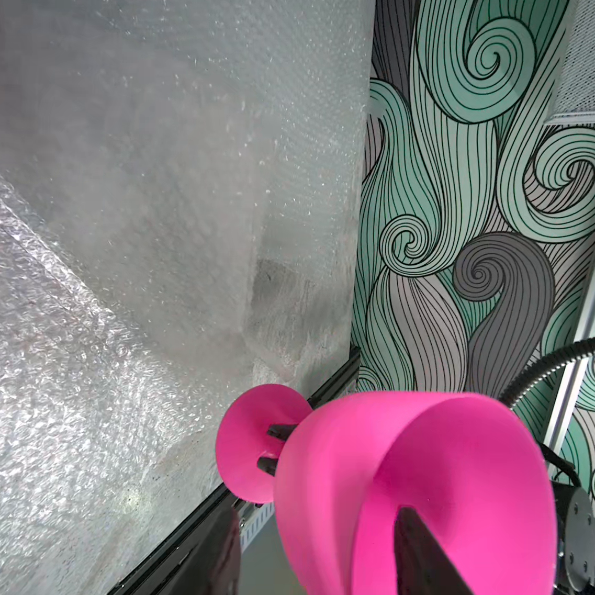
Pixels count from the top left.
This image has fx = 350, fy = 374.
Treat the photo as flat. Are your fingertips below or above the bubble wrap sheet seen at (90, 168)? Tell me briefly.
The fingertips appear below the bubble wrap sheet seen at (90, 168) in the photo.

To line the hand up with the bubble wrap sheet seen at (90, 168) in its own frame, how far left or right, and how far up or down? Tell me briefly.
It's 143 mm left and 67 mm up.

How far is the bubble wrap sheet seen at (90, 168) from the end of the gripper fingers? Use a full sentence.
The gap from the gripper tips to the bubble wrap sheet is around 236 mm.

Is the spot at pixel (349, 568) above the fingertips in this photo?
No.

